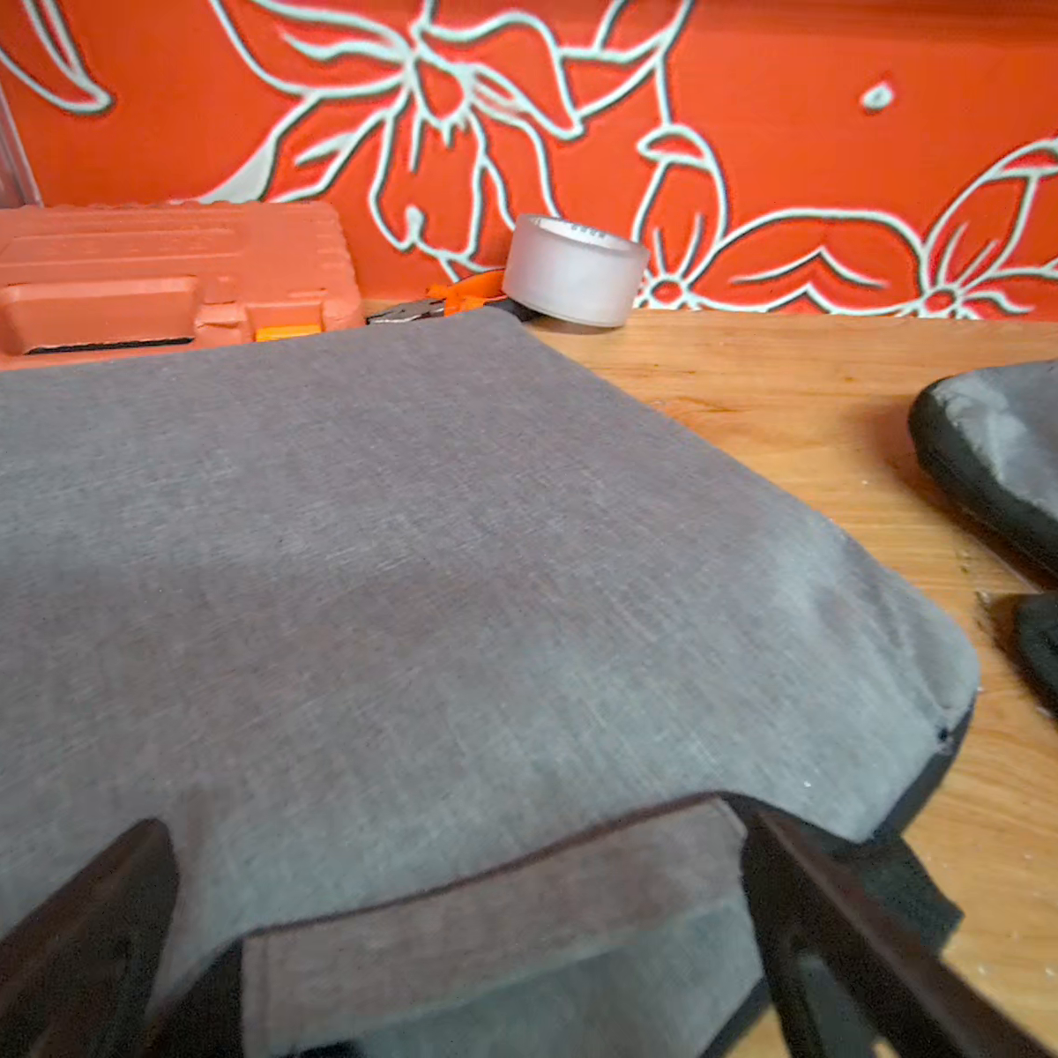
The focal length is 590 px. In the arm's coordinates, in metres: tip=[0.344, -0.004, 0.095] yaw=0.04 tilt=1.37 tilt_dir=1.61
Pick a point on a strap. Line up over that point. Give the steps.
Strap: pixel (510, 915)
Where the gripper would land: (446, 907)
Error right in the image ≈ 0.012 m
Error up in the image ≈ 0.000 m
Image right, in the arm's axes = (cos(yaw), sin(yaw)) = (cos(0.04), sin(0.04)) = (0.999, 0.040)
Image up, in the arm's axes = (-sin(yaw), cos(yaw)) = (-0.040, 0.999)
Move = error right * image right + error up * image up = 0.012 * (0.999, 0.040) + 0.000 * (-0.040, 0.999) = (0.012, 0.000) m
Target = tip + move = (0.344, -0.004) + (0.012, 0.000) = (0.356, -0.004) m
Distance to move = sqrt(0.012^2 + 0.000^2) = 0.012 m
Lined up before moving (within 0.02 m)? 0.012 < 0.02, so yes
